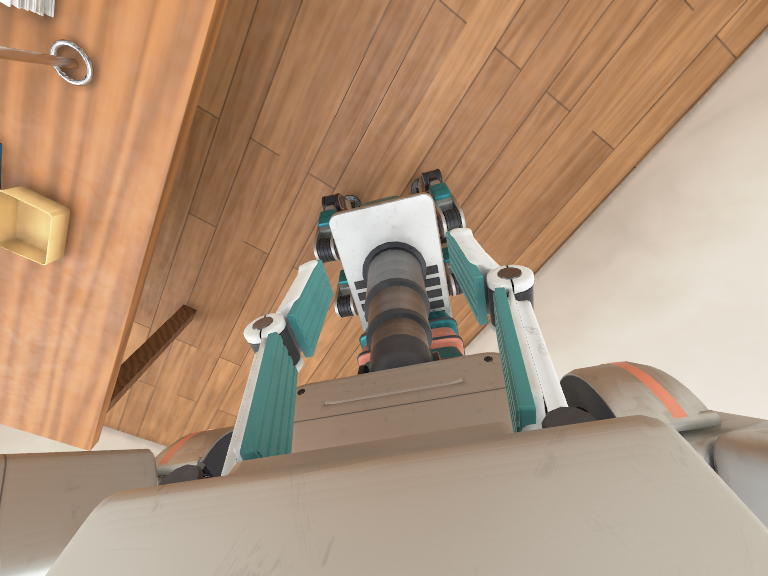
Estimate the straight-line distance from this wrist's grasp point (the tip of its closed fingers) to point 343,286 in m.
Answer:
1.01

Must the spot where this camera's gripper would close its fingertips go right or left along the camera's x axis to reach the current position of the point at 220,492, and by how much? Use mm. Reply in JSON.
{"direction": "left", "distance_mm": 28}

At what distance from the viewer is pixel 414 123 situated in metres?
1.28

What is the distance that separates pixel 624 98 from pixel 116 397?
2254mm

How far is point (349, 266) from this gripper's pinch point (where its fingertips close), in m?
0.81

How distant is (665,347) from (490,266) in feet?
3.75

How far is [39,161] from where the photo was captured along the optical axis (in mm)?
658

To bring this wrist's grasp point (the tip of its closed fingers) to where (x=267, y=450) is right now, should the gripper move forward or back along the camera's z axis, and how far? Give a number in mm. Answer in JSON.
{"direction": "back", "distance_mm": 84}

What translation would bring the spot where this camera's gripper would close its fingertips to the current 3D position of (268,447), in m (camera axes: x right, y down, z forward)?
(-0.034, 0.050, -0.084)

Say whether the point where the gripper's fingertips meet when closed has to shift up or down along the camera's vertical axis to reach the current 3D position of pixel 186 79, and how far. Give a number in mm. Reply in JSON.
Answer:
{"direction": "up", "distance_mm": 378}

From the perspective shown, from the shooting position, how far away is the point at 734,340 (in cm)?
81.4

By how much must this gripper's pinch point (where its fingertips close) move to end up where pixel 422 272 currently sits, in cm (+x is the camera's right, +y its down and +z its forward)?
(11.4, -4.1, 78.8)

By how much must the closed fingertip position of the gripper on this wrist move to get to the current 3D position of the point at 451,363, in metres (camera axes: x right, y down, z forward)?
(0.096, 0.115, 0.290)

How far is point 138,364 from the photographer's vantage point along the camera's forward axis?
132.6cm

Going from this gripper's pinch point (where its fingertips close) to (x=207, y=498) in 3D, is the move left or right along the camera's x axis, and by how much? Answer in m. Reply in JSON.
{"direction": "left", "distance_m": 0.030}

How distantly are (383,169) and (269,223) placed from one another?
1.898 ft

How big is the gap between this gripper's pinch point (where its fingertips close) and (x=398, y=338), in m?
0.44

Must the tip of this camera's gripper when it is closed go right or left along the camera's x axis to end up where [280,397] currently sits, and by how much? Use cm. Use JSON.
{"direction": "left", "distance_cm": 3.7}

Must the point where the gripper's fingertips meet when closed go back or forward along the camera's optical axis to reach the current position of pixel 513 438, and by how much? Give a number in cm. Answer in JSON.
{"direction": "back", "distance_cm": 12.4}

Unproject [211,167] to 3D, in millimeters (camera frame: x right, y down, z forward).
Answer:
(-734, -513, 1364)
